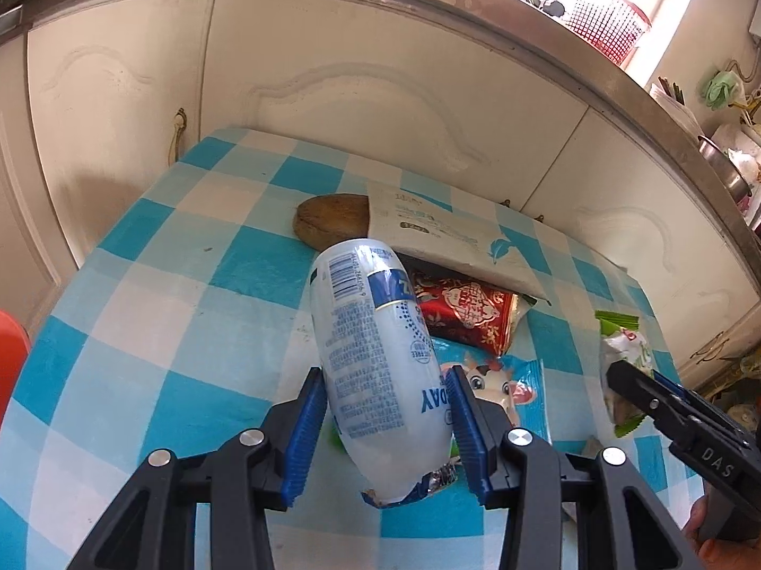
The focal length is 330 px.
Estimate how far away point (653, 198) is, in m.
0.314
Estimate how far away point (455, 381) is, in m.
0.105
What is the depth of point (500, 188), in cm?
34.7
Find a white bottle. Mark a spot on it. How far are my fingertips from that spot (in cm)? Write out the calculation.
Where the fingertips would meet: pixel (385, 378), depth ~ 13.1 cm
White bottle: pixel (386, 393), depth ~ 9.4 cm
Forward = object depth - fingertip depth = 9.4 - 13.1 = -3.7 cm
Right of the fingertips ~ 0.0 cm
Down from the fingertips ~ -0.5 cm
Distance = sqrt(forward**2 + right**2 + down**2) = sqrt((-3.7)**2 + 0.0**2 + (-0.5)**2) = 3.7 cm
